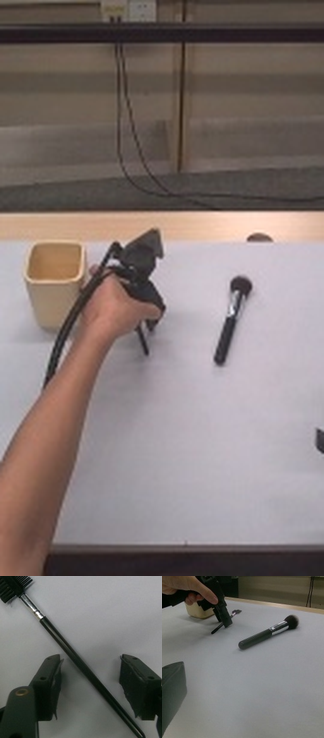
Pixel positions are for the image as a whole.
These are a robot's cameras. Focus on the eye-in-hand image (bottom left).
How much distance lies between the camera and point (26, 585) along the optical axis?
3.97 inches

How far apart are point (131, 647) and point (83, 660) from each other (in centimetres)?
3.6

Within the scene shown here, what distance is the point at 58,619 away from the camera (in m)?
0.10

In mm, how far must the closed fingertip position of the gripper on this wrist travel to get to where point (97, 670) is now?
8

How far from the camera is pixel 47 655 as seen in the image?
0.10 metres

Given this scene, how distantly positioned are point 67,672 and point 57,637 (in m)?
0.03

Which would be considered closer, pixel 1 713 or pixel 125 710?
pixel 1 713

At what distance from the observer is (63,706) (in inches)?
4.25

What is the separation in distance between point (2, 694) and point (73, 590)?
0.09 m

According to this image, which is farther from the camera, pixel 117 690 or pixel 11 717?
pixel 117 690

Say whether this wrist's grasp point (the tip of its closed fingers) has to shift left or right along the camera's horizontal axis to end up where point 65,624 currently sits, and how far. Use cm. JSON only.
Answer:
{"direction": "left", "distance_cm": 1.9}

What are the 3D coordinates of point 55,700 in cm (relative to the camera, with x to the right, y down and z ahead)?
(-1.3, 2.3, 7.6)

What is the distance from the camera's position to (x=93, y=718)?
0.11m

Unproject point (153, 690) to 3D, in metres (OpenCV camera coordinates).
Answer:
(0.032, 0.015, 0.066)

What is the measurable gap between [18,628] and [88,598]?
54mm

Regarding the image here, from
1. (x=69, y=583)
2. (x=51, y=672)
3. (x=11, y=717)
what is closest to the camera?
(x=11, y=717)

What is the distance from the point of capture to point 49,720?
2.74 inches

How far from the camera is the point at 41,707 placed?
68 mm

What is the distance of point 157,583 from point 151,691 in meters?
0.08

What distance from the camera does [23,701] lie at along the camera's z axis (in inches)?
2.26

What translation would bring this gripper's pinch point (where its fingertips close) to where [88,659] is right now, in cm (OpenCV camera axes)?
(-0.2, -0.5, -0.6)

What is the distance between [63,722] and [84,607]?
0.09m

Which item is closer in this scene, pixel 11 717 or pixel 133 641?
pixel 11 717

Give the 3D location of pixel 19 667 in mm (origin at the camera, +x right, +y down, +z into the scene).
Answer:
(-45, 8, 105)

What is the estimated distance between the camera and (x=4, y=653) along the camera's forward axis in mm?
104

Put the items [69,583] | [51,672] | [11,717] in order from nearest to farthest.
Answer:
1. [11,717]
2. [51,672]
3. [69,583]

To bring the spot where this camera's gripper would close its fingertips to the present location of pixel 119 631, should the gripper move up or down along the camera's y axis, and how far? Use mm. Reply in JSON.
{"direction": "up", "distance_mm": 25}
